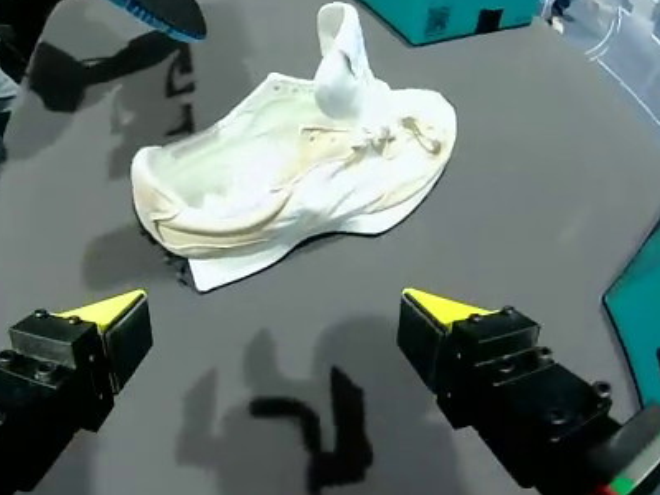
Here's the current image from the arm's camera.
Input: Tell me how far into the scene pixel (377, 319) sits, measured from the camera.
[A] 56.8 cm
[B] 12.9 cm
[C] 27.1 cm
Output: C
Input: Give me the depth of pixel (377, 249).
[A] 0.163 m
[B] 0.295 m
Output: B
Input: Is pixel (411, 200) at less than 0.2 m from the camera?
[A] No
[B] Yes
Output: A
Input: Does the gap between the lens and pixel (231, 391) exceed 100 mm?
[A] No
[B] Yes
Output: B
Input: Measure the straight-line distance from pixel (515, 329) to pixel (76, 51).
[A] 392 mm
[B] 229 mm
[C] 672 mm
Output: C
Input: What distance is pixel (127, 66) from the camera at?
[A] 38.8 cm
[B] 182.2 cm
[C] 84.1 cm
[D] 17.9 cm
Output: A
